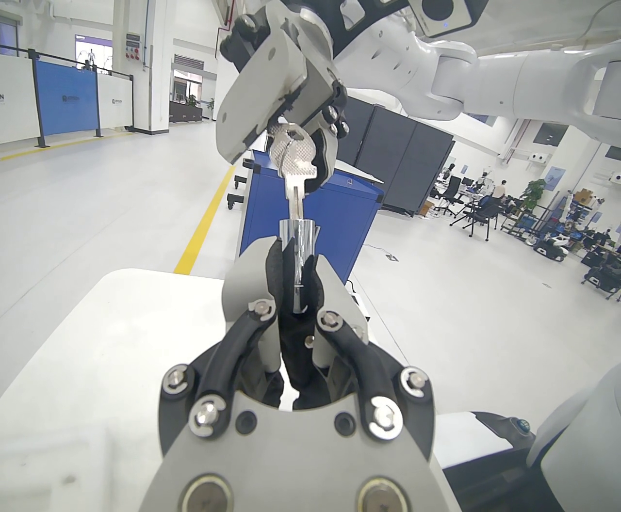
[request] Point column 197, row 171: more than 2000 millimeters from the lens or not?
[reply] yep
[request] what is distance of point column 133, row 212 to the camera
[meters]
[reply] 1.974
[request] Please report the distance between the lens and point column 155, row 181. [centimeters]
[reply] 271.4
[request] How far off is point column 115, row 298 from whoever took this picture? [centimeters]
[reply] 43.9
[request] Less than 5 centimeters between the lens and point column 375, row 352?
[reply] nope
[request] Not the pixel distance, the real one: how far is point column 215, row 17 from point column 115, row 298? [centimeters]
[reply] 817.8
